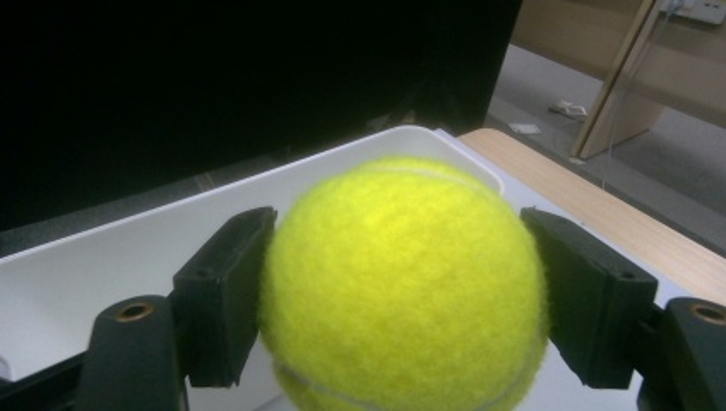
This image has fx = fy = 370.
distance camera the tray @ (129, 249)
(Unit: meters)
Answer:
0.205 m.
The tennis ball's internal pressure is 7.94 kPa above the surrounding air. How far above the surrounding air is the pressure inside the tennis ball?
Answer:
It is 7.94 kPa above the surrounding air.
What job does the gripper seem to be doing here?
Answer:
It seems to be picking up or placing a tennis ball at a white container.
The spot at pixel (639, 149) farther than the spot at pixel (471, 60) by? (Unit: meters)
Answer:
0.440 m.
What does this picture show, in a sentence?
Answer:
It shows a close-up of a tennis ball between the dark fingers of a gripper, over a white container.
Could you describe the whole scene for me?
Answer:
A fuzzy yellow-green tennis ball sits between two dark gripper fingers, with a white tray or bin behind and below it. A light wooden surface runs along the right side, and beyond it there is a grey floor with a wooden panel and a few small items lying about. A large black area fills the upper left.
The ball @ (403, 283) and the tray @ (129, 249): distance? (Unit: meters)
Answer:
0.202 m.
Measure the straight-line distance from the spot at pixel (471, 60) to the spot at pixel (507, 115). (Unit: meters)
Answer:
0.741 m.
